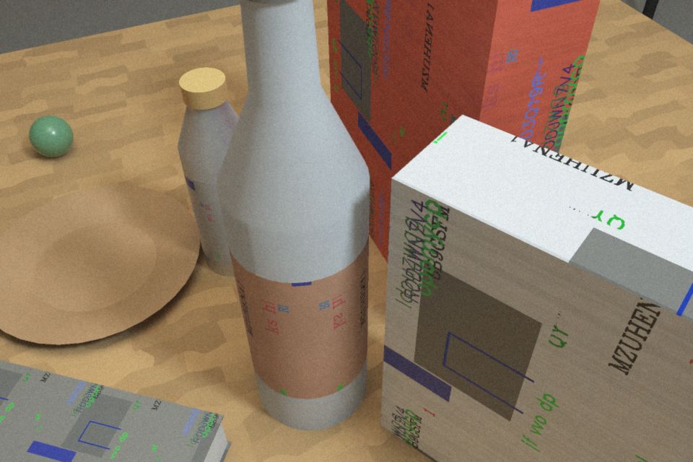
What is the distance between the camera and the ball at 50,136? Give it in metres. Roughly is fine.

0.61

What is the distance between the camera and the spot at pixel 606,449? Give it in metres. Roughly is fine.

0.29

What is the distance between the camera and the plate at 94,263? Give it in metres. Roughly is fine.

0.53

